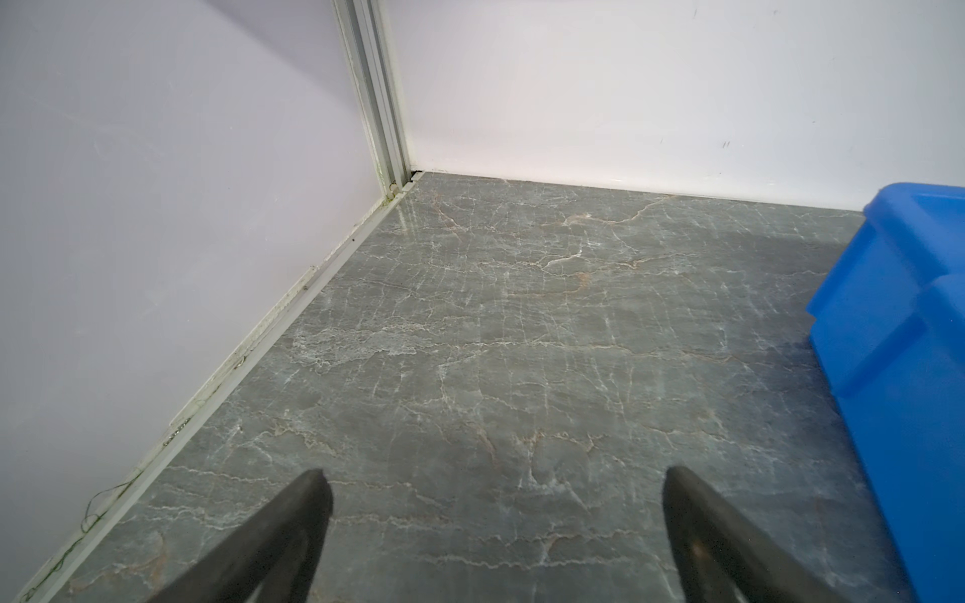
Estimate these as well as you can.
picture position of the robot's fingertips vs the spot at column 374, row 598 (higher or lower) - Higher.
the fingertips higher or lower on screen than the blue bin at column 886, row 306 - Lower.
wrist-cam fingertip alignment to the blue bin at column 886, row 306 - Right: 0.20 meters, then up: 0.01 meters.
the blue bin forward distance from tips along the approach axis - 0.09 meters.
